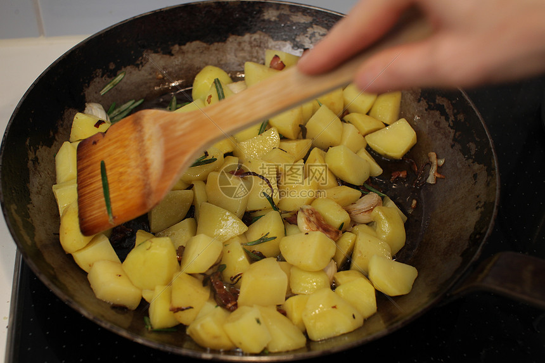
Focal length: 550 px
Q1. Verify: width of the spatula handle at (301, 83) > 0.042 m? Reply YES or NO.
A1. NO

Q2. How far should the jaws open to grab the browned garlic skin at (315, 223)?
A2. Somewhere near 0.013 m.

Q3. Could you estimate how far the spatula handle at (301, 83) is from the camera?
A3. About 0.278 m.

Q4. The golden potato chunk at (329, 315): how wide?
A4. Probably around 0.027 m.

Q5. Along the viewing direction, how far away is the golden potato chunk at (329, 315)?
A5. Depth: 0.313 m.

